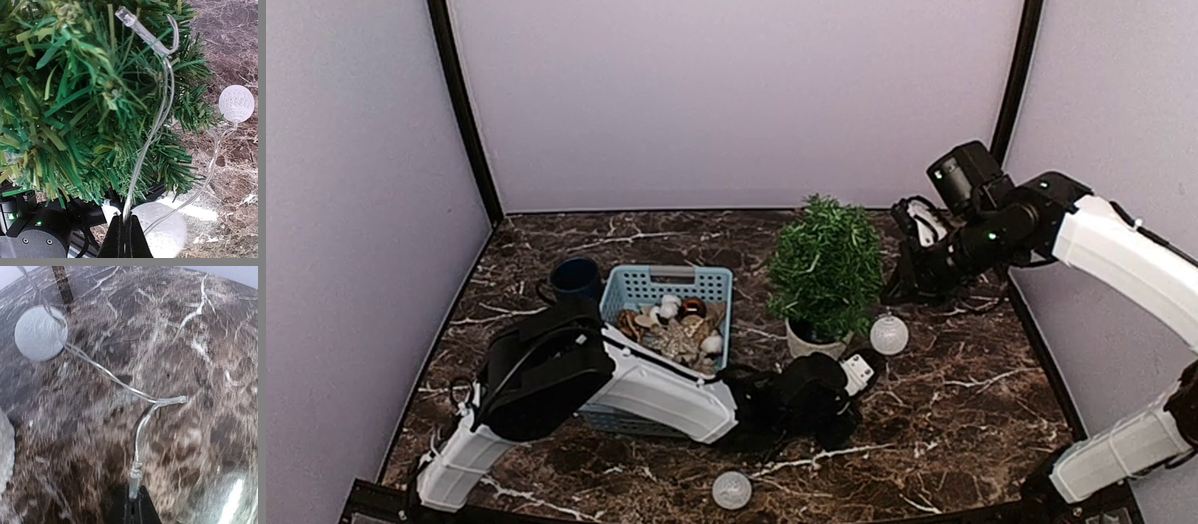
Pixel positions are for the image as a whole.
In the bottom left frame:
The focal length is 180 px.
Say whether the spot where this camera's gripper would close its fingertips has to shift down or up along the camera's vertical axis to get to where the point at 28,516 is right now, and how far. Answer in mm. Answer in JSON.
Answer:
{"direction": "down", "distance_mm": 25}

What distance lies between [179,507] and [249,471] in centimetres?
5.1

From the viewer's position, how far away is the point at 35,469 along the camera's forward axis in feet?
0.355

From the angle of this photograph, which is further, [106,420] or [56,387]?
[56,387]

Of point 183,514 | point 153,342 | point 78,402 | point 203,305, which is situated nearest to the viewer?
point 183,514

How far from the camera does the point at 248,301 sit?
206 millimetres

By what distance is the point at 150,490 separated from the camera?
0.098 metres

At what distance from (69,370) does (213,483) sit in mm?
141

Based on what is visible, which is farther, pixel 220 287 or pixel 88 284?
pixel 88 284

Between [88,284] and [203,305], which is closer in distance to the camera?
[203,305]

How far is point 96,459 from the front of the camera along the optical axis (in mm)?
111

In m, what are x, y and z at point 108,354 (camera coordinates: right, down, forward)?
(-0.018, -0.035, 0.160)

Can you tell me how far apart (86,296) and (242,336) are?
211 mm

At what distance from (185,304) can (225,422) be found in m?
0.154

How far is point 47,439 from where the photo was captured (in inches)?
4.75

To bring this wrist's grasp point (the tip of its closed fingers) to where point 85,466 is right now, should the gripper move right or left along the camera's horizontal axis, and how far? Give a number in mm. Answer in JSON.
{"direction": "left", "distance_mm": 30}

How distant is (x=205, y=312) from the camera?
0.623ft

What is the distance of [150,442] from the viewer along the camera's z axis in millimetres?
114

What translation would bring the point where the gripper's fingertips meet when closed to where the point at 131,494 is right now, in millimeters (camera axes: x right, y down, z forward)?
(-1, -1, -2)

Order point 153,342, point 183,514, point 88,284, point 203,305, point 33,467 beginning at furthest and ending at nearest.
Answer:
1. point 88,284
2. point 203,305
3. point 153,342
4. point 33,467
5. point 183,514

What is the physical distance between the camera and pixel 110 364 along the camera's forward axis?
15.4cm

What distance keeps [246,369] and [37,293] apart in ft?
1.134

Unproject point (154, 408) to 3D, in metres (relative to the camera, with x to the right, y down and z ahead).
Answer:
(0.018, 0.010, 0.127)

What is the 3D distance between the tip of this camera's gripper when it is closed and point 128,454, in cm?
2.6

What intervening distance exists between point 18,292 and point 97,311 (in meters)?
0.246

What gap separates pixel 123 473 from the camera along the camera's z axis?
105 mm

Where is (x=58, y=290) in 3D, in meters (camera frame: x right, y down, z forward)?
(-0.121, -0.180, 0.265)
